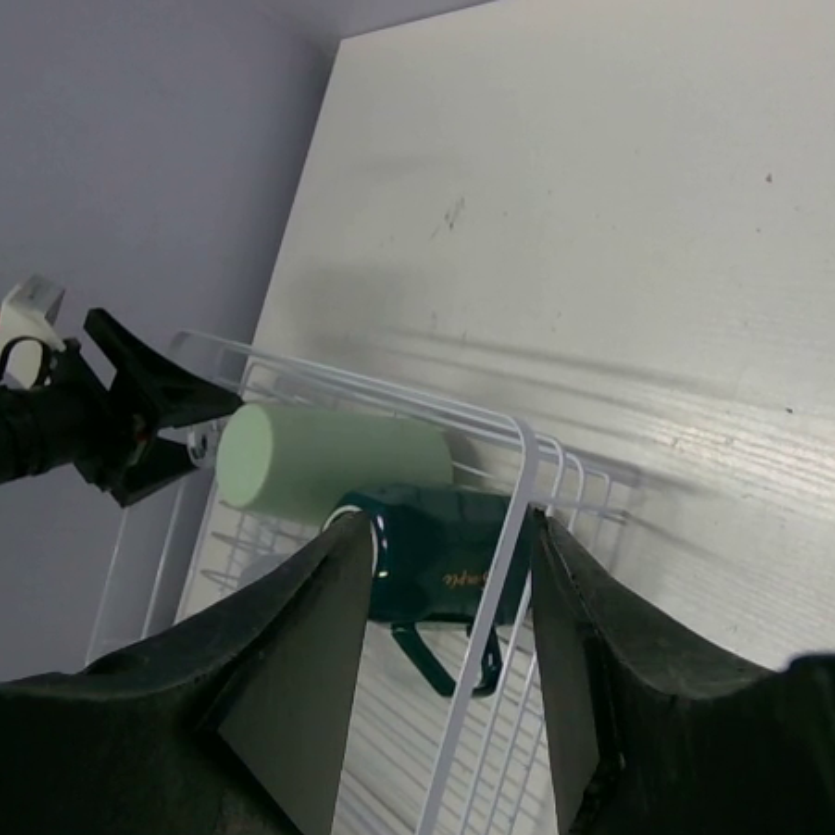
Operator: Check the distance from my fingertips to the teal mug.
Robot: 8.4 inches
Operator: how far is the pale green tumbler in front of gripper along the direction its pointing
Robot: 6.3 inches
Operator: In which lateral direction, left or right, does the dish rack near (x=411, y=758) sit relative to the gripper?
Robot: left
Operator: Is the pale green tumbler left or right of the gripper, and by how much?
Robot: 3.8 inches left
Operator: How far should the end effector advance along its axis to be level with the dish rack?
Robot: 2.6 inches
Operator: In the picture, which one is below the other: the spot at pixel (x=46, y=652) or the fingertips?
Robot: the spot at pixel (x=46, y=652)
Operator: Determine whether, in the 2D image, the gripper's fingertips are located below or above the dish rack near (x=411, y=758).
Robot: above
